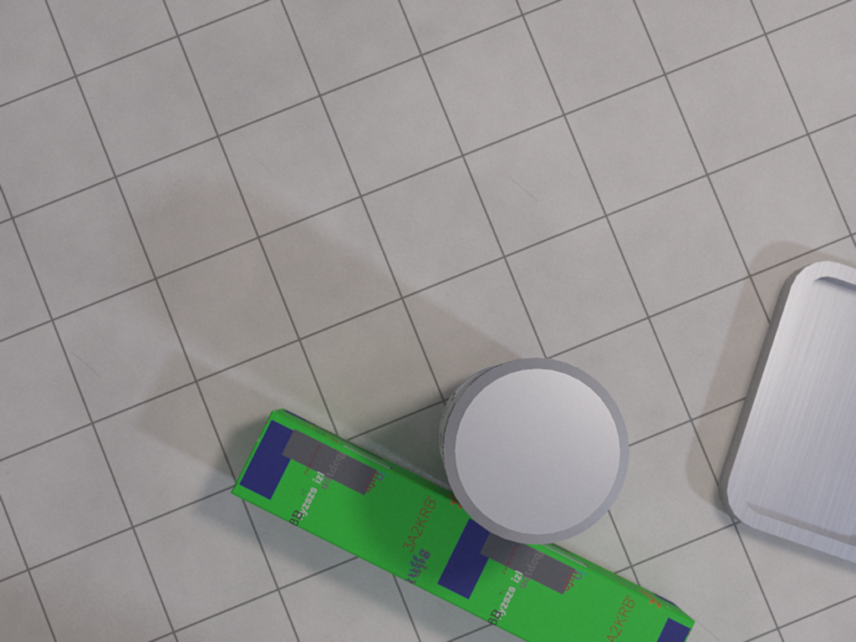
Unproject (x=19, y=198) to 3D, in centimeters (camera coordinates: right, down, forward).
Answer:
(-18.8, -5.6, 53.7)

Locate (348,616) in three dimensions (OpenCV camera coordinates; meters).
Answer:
(-0.036, 0.133, 0.528)

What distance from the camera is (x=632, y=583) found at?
519mm

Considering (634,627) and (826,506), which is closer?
(634,627)

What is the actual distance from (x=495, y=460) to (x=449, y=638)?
0.495 ft

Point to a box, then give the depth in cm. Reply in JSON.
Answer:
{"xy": [444, 542], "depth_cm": 48.6}

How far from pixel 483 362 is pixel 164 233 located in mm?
158

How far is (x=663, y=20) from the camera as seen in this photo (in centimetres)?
54.3

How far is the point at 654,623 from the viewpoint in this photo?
485 mm

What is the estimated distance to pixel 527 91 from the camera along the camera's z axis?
0.541 metres

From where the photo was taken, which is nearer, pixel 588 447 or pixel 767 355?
pixel 588 447

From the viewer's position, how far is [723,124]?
541 millimetres

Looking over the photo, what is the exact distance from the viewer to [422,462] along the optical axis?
1.744 ft

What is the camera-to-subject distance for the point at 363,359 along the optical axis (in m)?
0.534

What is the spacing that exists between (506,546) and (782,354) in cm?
15.2

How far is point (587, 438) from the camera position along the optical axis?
0.411 metres

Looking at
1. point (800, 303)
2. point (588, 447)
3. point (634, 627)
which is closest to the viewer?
point (588, 447)

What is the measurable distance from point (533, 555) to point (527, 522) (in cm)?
8.2
